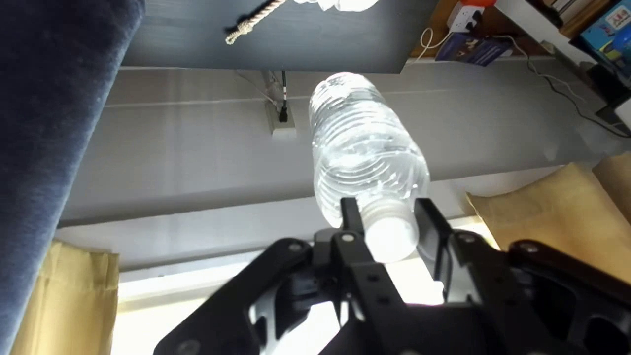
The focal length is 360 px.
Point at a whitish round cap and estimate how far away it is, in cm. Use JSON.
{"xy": [393, 241], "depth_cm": 15.7}
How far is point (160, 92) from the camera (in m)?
1.028
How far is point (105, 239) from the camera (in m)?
0.728
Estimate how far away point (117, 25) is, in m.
0.211
